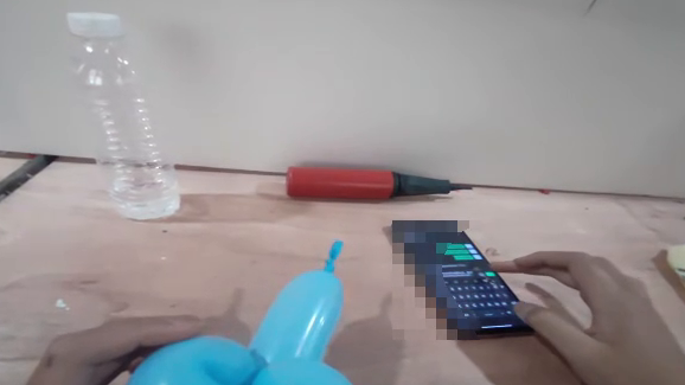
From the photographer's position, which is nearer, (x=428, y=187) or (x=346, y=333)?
(x=346, y=333)

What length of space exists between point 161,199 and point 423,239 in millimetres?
268

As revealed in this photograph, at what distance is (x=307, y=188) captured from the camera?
42.8 centimetres

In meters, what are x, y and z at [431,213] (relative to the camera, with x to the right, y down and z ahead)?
(0.102, 0.033, 0.452)

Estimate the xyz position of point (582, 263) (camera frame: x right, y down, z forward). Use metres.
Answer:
(0.170, 0.068, 0.284)

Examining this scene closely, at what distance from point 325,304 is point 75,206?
12.50 inches

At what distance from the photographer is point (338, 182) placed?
43.1cm

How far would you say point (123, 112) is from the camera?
0.298 m

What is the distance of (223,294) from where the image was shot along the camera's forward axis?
0.291 metres

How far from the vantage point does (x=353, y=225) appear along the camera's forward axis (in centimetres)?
40.7

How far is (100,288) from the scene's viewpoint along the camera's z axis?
0.282m

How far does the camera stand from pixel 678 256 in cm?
43.4

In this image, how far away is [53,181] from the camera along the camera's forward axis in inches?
16.05

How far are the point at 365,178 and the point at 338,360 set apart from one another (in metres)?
0.252

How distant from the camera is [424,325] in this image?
0.981 ft

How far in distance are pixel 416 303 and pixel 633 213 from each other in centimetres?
40.9

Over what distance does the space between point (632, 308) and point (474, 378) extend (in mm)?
118

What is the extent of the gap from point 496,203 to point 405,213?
0.139 metres

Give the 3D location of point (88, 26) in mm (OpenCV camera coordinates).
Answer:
(-167, -145, 247)
